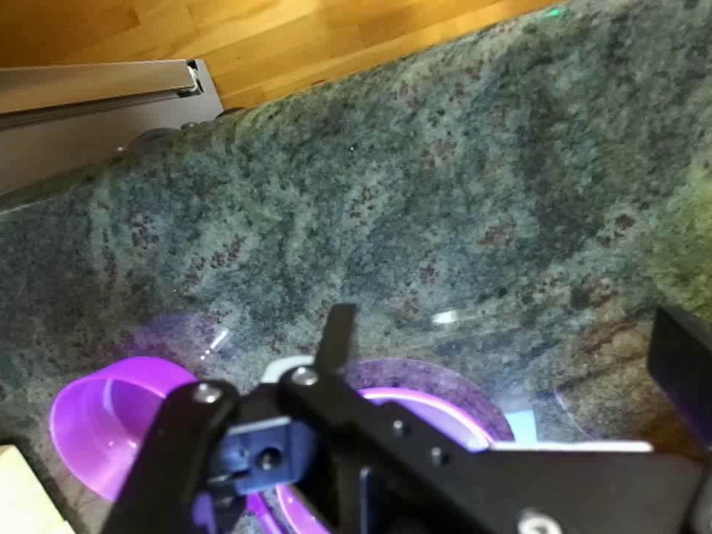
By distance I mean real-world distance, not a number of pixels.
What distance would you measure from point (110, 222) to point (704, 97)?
0.38 metres

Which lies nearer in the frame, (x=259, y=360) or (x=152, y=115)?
(x=259, y=360)

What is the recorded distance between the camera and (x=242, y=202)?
364mm

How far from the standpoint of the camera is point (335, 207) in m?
0.35

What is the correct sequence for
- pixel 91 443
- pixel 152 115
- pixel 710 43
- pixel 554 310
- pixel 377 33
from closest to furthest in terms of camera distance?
pixel 710 43
pixel 554 310
pixel 91 443
pixel 152 115
pixel 377 33

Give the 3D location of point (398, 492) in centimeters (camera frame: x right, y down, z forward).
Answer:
(0.7, 3.4, 8.3)

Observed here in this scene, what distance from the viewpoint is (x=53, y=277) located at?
0.42 m

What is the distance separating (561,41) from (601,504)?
26.9 cm

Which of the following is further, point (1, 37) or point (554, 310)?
point (1, 37)

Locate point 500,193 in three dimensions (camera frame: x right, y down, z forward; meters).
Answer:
(0.087, -0.044, 0.323)

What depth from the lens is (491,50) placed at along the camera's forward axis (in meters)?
0.30

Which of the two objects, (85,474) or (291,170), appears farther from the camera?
(85,474)

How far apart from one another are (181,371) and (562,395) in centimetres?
27.8

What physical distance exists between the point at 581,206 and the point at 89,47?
132.3 cm

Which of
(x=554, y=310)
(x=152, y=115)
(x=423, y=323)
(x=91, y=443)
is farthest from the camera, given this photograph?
(x=152, y=115)

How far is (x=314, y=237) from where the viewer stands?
1.188 ft

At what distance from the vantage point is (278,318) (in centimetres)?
39.2

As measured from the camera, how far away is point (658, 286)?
32.2 centimetres

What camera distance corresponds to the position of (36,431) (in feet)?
1.61

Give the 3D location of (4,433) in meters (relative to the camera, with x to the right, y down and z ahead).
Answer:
(-0.304, 0.145, 0.500)

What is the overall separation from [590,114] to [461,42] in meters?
0.08

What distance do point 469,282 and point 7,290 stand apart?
349 millimetres

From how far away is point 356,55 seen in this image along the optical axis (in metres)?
1.16
